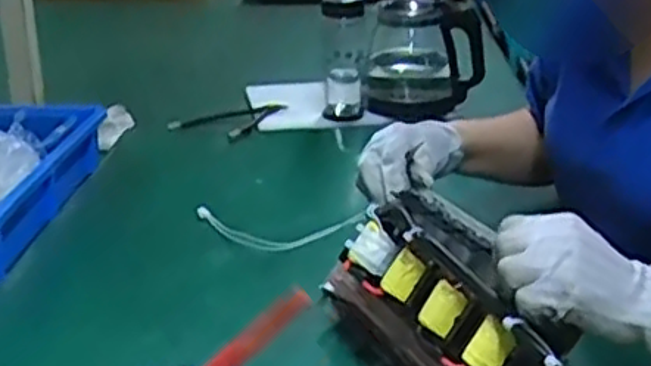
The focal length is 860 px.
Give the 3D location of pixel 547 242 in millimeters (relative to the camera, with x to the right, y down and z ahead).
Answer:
(151, 41, 584)

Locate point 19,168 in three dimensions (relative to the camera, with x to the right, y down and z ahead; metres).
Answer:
(-0.344, -0.016, 0.986)

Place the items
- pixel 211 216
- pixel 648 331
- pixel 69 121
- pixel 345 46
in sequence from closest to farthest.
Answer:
pixel 648 331 → pixel 211 216 → pixel 69 121 → pixel 345 46

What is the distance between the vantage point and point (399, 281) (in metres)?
0.696

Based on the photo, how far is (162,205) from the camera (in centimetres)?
108.5

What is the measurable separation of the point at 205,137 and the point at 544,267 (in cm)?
80.2

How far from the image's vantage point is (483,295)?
0.613 meters

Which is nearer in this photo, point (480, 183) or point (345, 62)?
point (480, 183)

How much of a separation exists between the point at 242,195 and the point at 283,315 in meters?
0.785

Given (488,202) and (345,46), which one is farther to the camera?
(345,46)

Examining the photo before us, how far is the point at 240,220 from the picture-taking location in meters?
0.989

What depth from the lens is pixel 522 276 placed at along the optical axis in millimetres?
571

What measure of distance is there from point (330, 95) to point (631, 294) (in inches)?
33.01

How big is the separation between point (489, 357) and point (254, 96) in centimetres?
94.7

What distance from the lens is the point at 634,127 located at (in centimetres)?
73.2

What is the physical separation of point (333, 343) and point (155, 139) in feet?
2.103

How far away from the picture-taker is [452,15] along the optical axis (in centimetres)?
131.2

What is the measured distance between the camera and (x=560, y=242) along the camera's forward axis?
584mm

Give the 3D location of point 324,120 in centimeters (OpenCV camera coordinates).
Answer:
(-0.1, -9.7, 134.4)

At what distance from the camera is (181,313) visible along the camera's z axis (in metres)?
0.792

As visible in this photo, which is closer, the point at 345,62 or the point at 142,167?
the point at 142,167

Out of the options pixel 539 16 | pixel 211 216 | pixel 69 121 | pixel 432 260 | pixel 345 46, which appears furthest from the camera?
pixel 345 46

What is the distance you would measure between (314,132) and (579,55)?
1.999 feet
